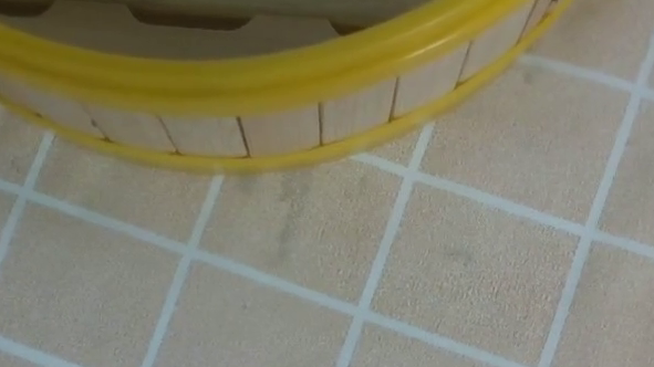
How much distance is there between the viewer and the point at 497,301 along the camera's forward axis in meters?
0.262

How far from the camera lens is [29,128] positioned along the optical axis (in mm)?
276

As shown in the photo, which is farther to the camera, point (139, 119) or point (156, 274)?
point (156, 274)

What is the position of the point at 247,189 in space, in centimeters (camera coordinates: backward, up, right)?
(-27.1, -0.2, -2.2)

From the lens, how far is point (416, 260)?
0.870 ft

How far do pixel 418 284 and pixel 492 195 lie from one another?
3.1 cm

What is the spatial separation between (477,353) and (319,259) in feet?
0.157

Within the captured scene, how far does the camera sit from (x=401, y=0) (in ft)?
0.833

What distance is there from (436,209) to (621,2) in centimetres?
7.5

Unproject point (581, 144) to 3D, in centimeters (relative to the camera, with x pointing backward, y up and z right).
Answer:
(-27.1, 1.0, 6.7)

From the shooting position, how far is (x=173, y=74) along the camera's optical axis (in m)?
0.209

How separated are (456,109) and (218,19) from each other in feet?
0.225

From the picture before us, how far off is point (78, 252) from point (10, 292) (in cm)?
2.1

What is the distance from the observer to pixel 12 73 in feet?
0.711

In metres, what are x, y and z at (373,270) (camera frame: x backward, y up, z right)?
(-0.265, -0.023, 0.012)

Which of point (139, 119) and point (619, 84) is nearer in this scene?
point (139, 119)

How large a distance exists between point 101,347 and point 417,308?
0.084 metres

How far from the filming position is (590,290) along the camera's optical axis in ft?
0.860

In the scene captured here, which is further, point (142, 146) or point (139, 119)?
point (142, 146)

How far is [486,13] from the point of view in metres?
0.217

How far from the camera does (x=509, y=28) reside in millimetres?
237

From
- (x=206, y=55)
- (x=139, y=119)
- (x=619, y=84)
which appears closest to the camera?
(x=139, y=119)

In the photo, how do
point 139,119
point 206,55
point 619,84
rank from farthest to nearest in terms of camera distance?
1. point 619,84
2. point 206,55
3. point 139,119
